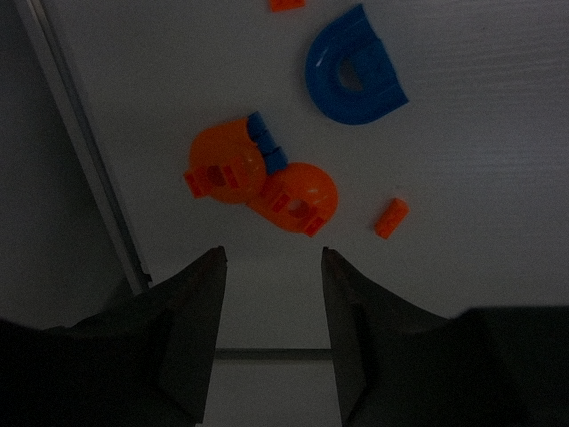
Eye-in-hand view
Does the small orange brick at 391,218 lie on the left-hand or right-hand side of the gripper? Right
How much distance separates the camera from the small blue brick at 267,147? 18.8cm
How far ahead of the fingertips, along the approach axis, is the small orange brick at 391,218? 4.7cm
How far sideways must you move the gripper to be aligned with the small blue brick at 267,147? 0.4cm left
